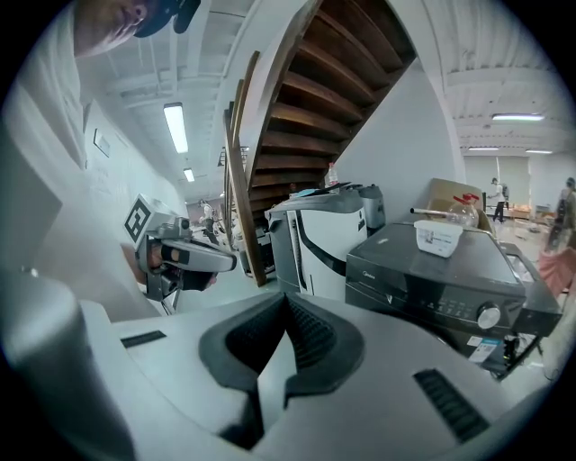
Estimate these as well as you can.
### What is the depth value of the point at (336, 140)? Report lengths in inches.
63.1 in from the camera.

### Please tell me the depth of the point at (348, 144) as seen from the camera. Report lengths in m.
That's 1.571 m.

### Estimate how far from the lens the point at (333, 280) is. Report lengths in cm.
I'd say 76.1 cm.

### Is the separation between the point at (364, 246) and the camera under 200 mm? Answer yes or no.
No.

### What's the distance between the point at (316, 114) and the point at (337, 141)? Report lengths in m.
0.631 m or so.

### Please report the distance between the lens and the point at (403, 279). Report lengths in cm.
Its depth is about 31.0 cm.

